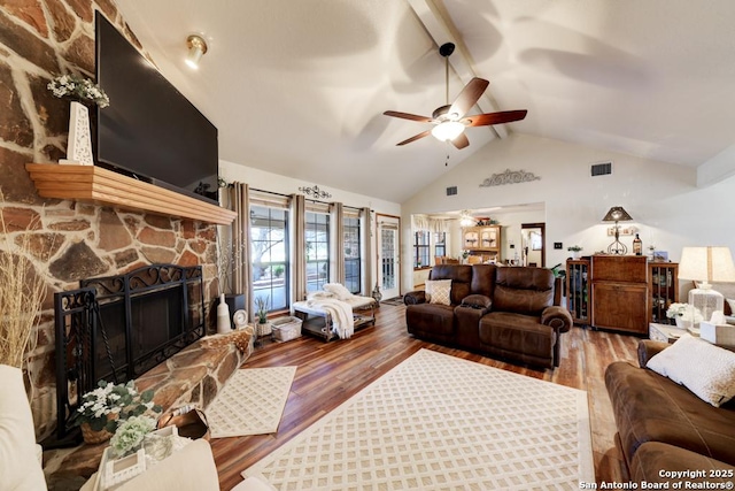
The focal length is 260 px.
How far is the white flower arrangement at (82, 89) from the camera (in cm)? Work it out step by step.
Edges: (46, 84), (109, 98)
Actual span ≈ 37.4 cm
Span in the image = √((109 - 46)² + (98 - 84)²) = 65 px
Distance from the camera = focal length · actual span / span in the image = 260 · 37.4 / 65 = 149.6 cm
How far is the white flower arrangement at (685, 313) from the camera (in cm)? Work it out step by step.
Edges: (666, 314), (702, 314)
Actual span ≈ 34.4 cm
Span in the image = 702 - 666 = 36 px
Distance from the camera = focal length · actual span / span in the image = 260 · 34.4 / 36 = 248.4 cm
